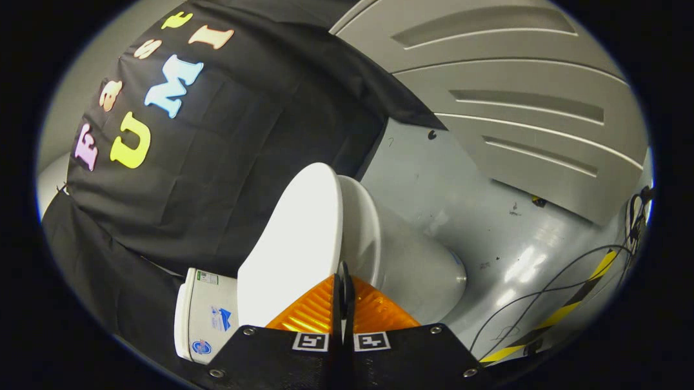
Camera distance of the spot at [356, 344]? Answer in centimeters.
6.2
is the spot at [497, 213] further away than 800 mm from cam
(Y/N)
N
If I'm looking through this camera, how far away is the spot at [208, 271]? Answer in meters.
0.961
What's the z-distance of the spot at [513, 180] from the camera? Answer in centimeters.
32.4
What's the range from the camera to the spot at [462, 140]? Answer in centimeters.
34.4
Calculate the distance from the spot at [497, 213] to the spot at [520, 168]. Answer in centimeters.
19.4
